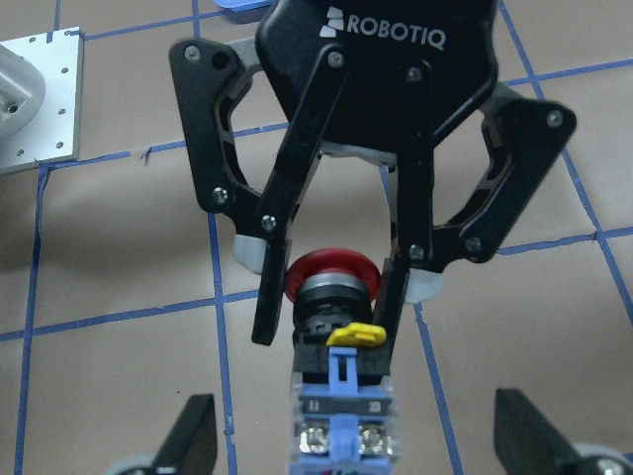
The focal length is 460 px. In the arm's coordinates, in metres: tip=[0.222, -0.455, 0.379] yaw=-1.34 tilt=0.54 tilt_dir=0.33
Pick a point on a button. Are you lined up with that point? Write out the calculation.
Button: pixel (340, 382)
Spot straight below the gripper: (352, 407)
Gap right in the image ≈ -0.004 m
Gap up in the image ≈ 0.009 m
Image right, in the arm's axes = (cos(yaw), sin(yaw)) = (cos(-1.34), sin(-1.34)) = (0.229, -0.973)
Image up, in the arm's axes = (-sin(yaw), cos(yaw)) = (0.973, 0.229)
Move = gap right × image right + gap up × image up = -0.004 × (0.229, -0.973) + 0.009 × (0.973, 0.229) = (0.008, 0.006) m
Target = tip + move = (0.222, -0.455) + (0.008, 0.006) = (0.230, -0.449) m
Length of the move = √(0.008² + 0.006²) = 0.010 m
Lined up (within 0.02 m)? 0.010 < 0.02, so yes
